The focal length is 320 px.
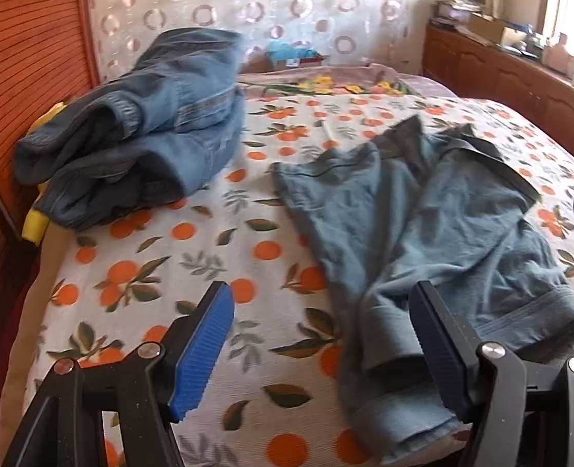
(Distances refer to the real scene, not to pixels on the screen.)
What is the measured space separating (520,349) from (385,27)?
2.323m

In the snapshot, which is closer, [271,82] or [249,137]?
[249,137]

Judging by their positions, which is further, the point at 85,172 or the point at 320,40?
the point at 320,40

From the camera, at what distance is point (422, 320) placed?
0.092 meters

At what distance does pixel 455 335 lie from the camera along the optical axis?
0.247 feet

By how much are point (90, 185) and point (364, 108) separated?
1.248 feet

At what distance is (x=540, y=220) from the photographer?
25.7cm

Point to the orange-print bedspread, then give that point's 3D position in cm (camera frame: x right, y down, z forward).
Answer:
(205, 255), at (-6.3, 1.8, 24.0)

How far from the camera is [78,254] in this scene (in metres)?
0.239

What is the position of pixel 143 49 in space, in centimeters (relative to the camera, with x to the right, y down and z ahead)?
(-96.9, -115.8, 167.2)

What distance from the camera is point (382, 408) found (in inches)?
5.40

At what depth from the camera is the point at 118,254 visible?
0.240 m

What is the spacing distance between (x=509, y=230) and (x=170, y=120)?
0.308m

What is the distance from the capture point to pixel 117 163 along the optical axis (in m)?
0.218

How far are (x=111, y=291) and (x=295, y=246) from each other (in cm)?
14.8

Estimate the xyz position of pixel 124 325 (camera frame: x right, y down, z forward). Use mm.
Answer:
(-113, 64, 194)

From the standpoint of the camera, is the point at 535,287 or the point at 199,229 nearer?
the point at 535,287

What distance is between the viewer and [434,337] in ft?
0.268

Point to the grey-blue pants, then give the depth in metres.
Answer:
(432, 234), 0.236 metres
